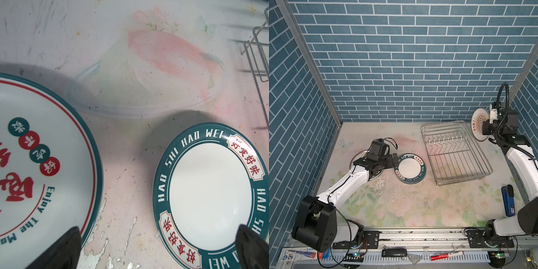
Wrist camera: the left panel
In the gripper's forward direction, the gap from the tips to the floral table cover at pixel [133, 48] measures 22.7 cm.
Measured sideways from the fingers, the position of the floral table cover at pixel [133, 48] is 3.5 cm to the left.
